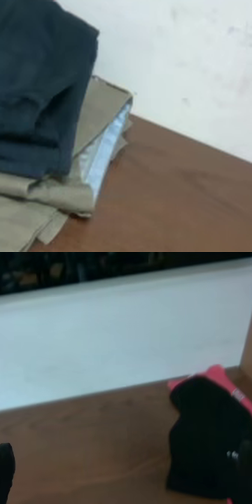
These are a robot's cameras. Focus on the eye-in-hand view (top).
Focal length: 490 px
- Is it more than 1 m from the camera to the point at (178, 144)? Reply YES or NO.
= NO.
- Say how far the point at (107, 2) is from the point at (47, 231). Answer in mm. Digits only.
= 309
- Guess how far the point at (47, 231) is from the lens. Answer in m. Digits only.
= 0.359
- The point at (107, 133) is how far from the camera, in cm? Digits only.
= 48.7
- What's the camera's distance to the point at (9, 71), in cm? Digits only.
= 43.6
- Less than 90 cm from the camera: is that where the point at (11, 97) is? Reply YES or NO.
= YES.
